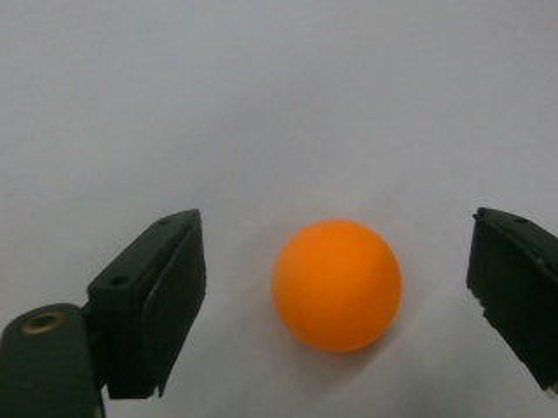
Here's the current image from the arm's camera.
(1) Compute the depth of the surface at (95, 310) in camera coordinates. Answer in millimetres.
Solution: Somewhere near 66mm.
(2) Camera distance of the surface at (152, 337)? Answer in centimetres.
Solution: Somewhere near 7.0cm.
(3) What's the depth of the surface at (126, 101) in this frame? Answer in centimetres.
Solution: Roughly 18.2cm.
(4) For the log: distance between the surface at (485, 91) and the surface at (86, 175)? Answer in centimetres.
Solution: Looks like 19.0cm.
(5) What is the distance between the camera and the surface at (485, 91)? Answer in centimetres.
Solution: Maybe 18.2cm.
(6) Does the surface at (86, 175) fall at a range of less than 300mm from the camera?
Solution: yes
